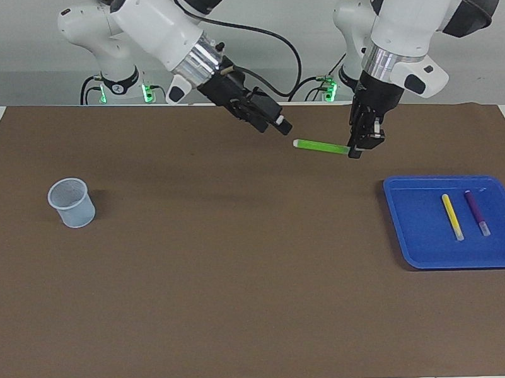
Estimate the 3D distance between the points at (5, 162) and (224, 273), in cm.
70.6
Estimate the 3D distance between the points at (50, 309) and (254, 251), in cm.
47.8
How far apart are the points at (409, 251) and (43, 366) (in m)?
0.849
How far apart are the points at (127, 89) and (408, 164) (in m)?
0.919
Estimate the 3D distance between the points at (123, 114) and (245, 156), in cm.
41.4
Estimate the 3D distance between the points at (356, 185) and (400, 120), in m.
0.301
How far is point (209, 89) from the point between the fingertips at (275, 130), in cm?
15.6
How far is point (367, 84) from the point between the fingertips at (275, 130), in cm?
18.4
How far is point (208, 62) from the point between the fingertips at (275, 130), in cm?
18.7
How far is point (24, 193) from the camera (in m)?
1.037
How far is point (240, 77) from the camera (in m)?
0.645
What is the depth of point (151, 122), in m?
1.200
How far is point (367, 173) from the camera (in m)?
1.094
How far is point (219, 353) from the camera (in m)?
0.814
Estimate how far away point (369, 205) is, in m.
1.034
